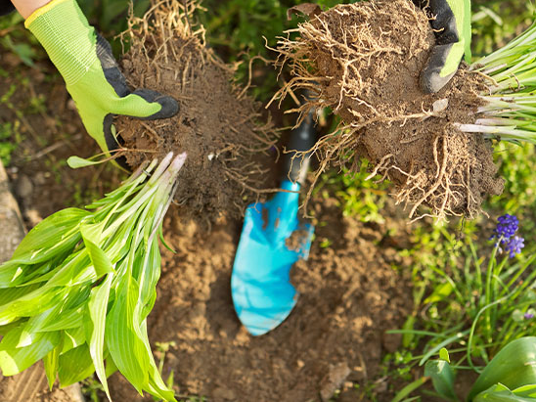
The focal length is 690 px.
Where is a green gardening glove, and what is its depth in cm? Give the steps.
Location: (92, 71)
Opposite edges: (43, 7), (145, 118)
Apparent span = √((145 - 43)² + (118 - 7)²) = 151 px
Actual span ≈ 12.1 cm
Distance from the camera = focal length · actual span / apparent span = 690 · 12.1 / 151 = 55.3 cm
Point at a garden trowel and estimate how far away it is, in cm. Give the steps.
Location: (274, 244)
Opposite edges: (252, 334), (305, 118)
Apparent span = √((305 - 252)² + (334 - 118)²) = 222 px
Actual span ≈ 22.0 cm
Distance from the camera = focal length · actual span / apparent span = 690 · 22.0 / 222 = 68.4 cm
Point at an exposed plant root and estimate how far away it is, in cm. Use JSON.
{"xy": [200, 114], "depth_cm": 59.6}
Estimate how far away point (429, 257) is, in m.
0.716
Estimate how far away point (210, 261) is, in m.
0.688
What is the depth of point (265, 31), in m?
0.755
